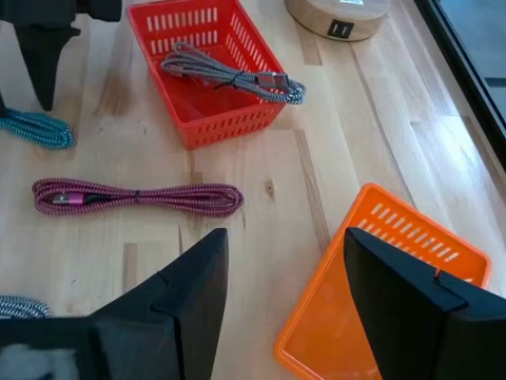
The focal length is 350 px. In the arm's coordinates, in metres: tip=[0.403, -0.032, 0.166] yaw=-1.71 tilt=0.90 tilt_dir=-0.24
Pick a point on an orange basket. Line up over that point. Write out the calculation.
Orange basket: at (333, 318)
Going straight down, the gripper lands at: (245, 331)
Gap right in the image ≈ 0.071 m
Gap up in the image ≈ 0.011 m
Image right, in the arm's axes = (cos(yaw), sin(yaw)) = (cos(-1.71), sin(-1.71)) = (-0.139, -0.990)
Image up, in the arm's axes = (-sin(yaw), cos(yaw)) = (0.990, -0.139)
Move = gap right · image right + gap up · image up = 0.071 · (-0.139, -0.990) + 0.011 · (0.990, -0.139) = (0.001, -0.072) m
New position = tip + move = (0.403, -0.032) + (0.001, -0.072) = (0.404, -0.104) m
Distance to move = √(0.001² + (-0.072)²) = 0.072 m
Lined up to begin with (within 0.02 m)? 0.072 ≥ 0.02, so no
